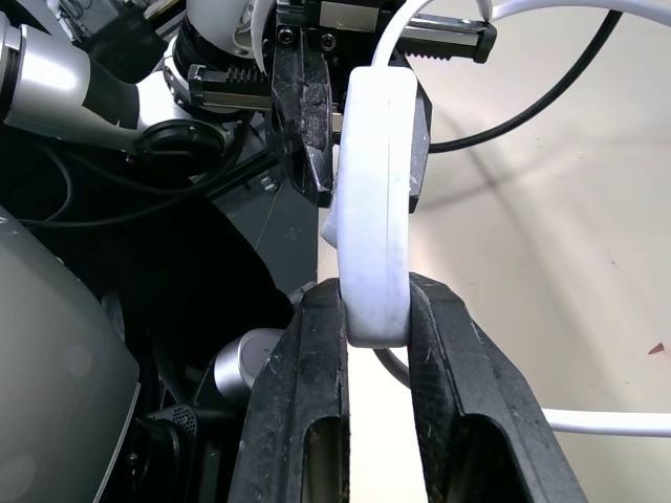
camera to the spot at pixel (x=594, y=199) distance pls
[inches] 8.8 in.
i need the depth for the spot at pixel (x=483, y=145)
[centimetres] 28.0 cm.
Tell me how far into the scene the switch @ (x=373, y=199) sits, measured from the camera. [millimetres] 83 mm.
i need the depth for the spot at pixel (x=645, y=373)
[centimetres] 16.6 cm.
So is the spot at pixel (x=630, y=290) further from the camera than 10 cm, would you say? Yes.
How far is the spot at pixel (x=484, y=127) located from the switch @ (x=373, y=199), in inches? 9.5 in.
